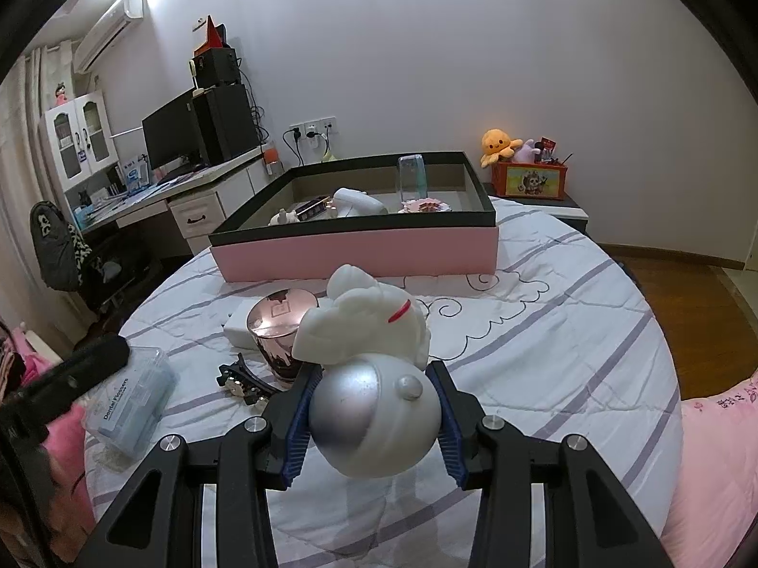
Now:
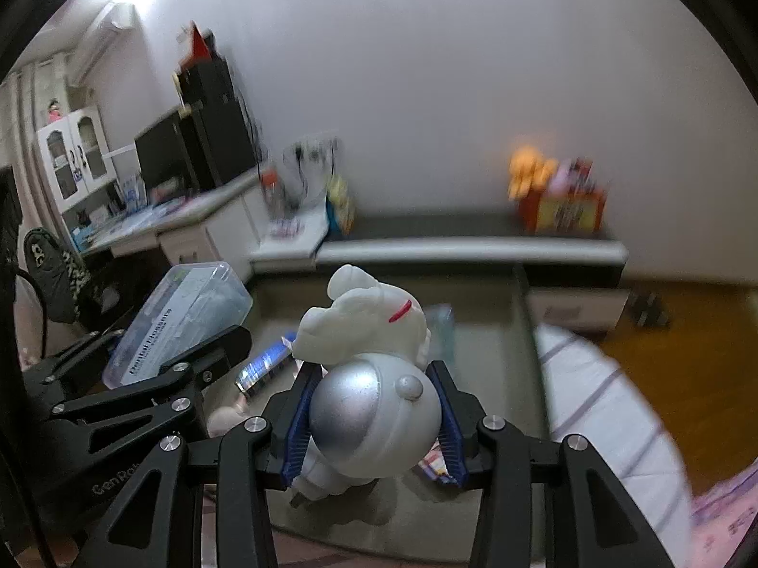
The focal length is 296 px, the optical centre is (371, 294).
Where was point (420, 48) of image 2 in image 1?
[405, 43]
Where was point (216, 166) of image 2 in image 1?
[225, 139]
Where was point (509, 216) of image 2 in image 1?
[482, 182]
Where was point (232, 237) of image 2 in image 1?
[237, 200]
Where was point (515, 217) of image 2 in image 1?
[487, 182]
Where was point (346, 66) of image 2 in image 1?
[341, 57]
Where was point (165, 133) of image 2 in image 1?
[174, 113]
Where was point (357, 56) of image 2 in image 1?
[351, 49]
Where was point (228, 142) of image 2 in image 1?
[235, 121]
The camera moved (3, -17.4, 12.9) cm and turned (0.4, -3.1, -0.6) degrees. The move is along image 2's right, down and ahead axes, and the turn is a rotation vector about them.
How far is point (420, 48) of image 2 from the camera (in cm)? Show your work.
Same point in image 1: (405, 43)
Lens distortion: too large to triangulate
Estimated depth ≈ 79.0 cm
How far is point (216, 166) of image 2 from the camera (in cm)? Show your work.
Same point in image 1: (225, 139)
Lens distortion: too large to triangulate
Estimated depth ≈ 94.9 cm
